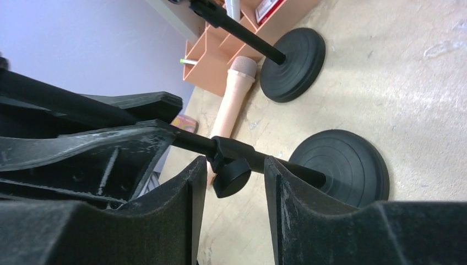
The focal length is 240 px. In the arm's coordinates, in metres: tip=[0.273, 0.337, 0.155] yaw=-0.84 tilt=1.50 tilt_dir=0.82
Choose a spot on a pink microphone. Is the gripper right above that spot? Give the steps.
Pink microphone: at (242, 71)
Where the gripper would land: (235, 160)
Gap right in the image ≈ -0.108 m, after correcting for the viewing angle (in raw pixels, the point is right of the landing spot)
Gap up in the image ≈ 0.233 m
Image right, in the arm's axes = (cos(yaw), sin(yaw)) = (cos(-0.84), sin(-0.84)) = (0.667, -0.745)
Image up, in the arm's axes = (-sin(yaw), cos(yaw)) = (0.745, 0.667)
Move = gap right · image right + gap up · image up = -0.108 · (0.667, -0.745) + 0.233 · (0.745, 0.667) = (0.102, 0.236) m
New position = tip + move = (0.273, 0.337) + (0.102, 0.236) = (0.375, 0.573) m
Length of the move = √(0.102² + 0.236²) = 0.257 m
Lined up (within 0.02 m)? 0.257 ≥ 0.02, so no
